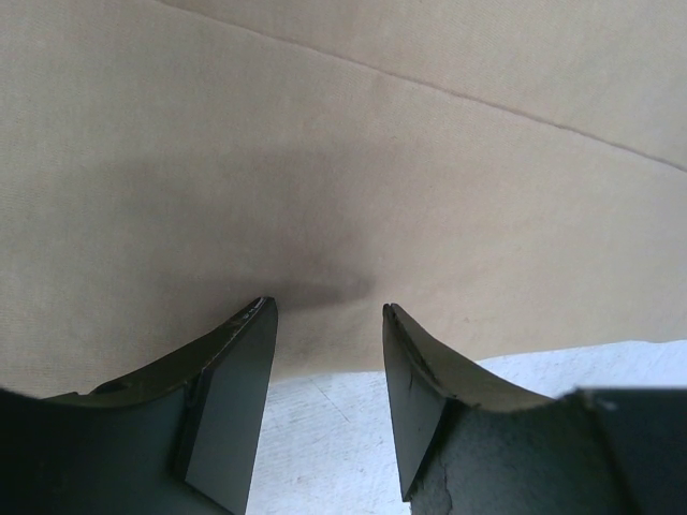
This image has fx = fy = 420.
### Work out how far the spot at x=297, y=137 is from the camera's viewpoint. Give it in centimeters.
~13.2 cm

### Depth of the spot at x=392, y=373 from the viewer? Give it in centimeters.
~12.2 cm

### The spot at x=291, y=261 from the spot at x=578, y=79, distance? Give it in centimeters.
~13.5 cm

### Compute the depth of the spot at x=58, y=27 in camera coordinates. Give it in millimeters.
~97 mm

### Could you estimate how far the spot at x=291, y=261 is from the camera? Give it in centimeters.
~15.1 cm

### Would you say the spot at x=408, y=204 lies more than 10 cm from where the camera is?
yes

